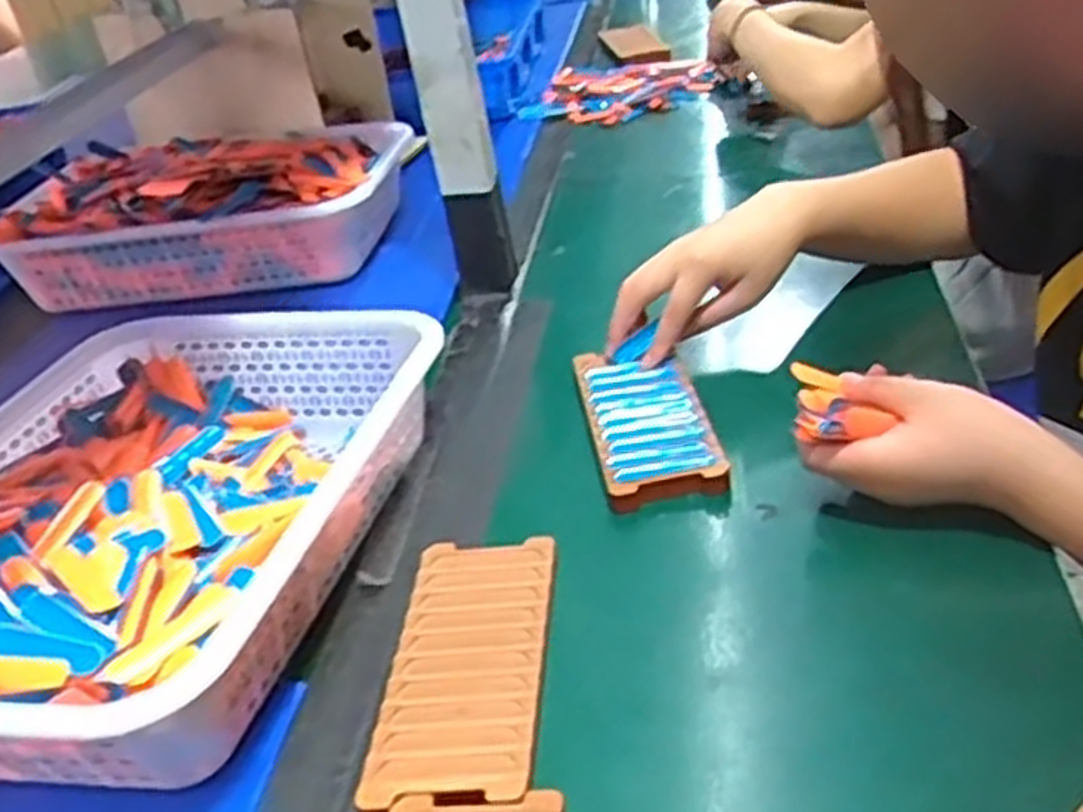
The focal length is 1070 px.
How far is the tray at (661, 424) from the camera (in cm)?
70.9
